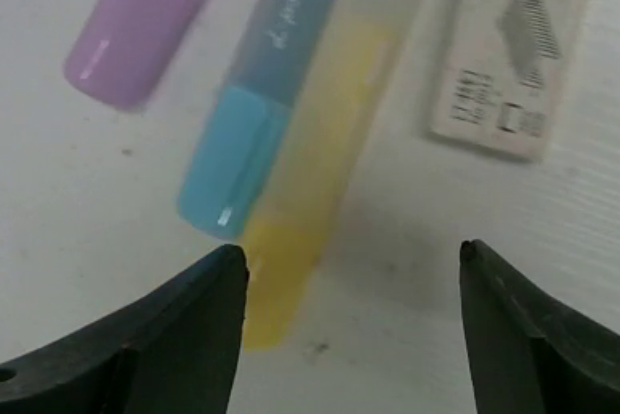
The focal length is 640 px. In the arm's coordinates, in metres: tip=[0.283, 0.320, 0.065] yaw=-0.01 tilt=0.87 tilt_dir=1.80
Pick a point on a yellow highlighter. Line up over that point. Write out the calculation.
Yellow highlighter: at (316, 153)
Going straight down, the gripper lands at: (392, 233)
Gap right in the image ≈ -0.017 m
Gap up in the image ≈ 0.024 m
Image right, in the arm's axes = (cos(yaw), sin(yaw)) = (cos(-0.01), sin(-0.01)) = (1.000, -0.010)
Image up, in the arm's axes = (-sin(yaw), cos(yaw)) = (0.010, 1.000)
Move = gap right × image right + gap up × image up = -0.017 × (1.000, -0.010) + 0.024 × (0.010, 1.000) = (-0.017, 0.024) m
Target = tip + move = (0.283, 0.320) + (-0.017, 0.024) = (0.266, 0.344) m
Distance to move = √((-0.017)² + 0.024²) = 0.029 m
Lined up to begin with (within 0.02 m)? 0.029 ≥ 0.02, so no
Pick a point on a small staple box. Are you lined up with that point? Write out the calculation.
Small staple box: at (513, 40)
Going straight down, the gripper lands at: (392, 233)
Gap right in the image ≈ 0.036 m
Gap up in the image ≈ 0.050 m
Image right, in the arm's axes = (cos(yaw), sin(yaw)) = (cos(-0.01), sin(-0.01)) = (1.000, -0.010)
Image up, in the arm's axes = (-sin(yaw), cos(yaw)) = (0.010, 1.000)
Move = gap right × image right + gap up × image up = 0.036 × (1.000, -0.010) + 0.050 × (0.010, 1.000) = (0.036, 0.050) m
Target = tip + move = (0.283, 0.320) + (0.036, 0.050) = (0.319, 0.370) m
Distance to move = √(0.036² + 0.050²) = 0.062 m
Lined up (within 0.02 m)? 0.062 ≥ 0.02, so no
